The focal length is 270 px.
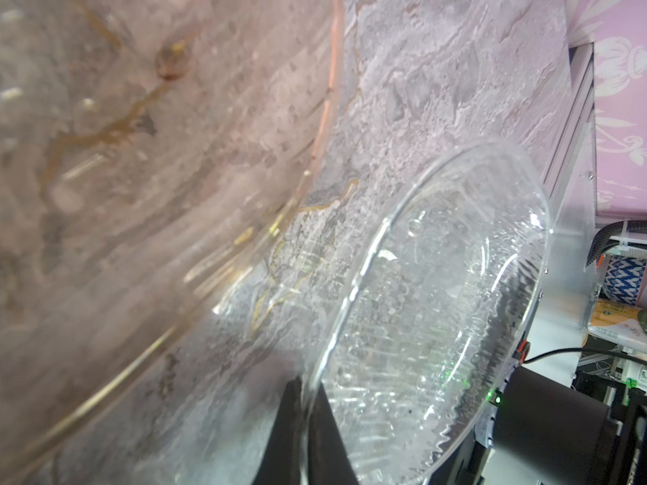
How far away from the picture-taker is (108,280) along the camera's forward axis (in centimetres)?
5.8

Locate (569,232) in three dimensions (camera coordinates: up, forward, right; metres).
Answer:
(0.011, 0.338, 0.286)

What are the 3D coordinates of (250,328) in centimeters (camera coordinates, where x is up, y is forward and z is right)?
(-2.5, 8.4, -2.3)

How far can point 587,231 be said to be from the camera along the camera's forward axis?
0.406 m

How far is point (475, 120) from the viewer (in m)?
0.153

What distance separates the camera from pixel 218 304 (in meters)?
0.076

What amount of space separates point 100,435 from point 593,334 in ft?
2.410

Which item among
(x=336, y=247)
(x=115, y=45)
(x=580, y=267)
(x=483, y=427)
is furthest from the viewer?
(x=580, y=267)

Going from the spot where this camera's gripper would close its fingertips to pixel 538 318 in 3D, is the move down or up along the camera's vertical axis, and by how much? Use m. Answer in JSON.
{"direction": "down", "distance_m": 0.029}

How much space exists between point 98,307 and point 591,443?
259mm

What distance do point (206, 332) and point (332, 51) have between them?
0.291 feet

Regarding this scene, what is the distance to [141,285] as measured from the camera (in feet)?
0.205

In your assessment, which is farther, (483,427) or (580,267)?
(580,267)

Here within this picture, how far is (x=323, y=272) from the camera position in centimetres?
10.0

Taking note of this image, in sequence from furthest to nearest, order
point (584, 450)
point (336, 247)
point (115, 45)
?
point (584, 450)
point (336, 247)
point (115, 45)

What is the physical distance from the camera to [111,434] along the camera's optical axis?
63 millimetres

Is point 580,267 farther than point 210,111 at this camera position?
Yes

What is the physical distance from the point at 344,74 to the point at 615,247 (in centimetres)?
56.5

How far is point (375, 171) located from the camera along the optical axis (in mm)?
109

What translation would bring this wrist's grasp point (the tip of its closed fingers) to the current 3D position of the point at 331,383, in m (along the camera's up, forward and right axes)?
(-0.004, 0.016, 0.010)

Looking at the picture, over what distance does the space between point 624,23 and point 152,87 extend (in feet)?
1.279

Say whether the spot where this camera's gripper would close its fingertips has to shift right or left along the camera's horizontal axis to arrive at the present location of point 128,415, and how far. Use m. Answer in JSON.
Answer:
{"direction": "left", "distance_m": 0.042}

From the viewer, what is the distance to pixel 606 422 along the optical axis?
183 mm

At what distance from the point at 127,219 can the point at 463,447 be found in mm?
249

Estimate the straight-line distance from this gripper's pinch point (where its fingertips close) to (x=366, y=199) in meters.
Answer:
0.071

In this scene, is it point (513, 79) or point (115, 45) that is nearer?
point (115, 45)

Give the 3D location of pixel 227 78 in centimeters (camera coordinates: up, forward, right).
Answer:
(3.9, 6.7, -2.4)
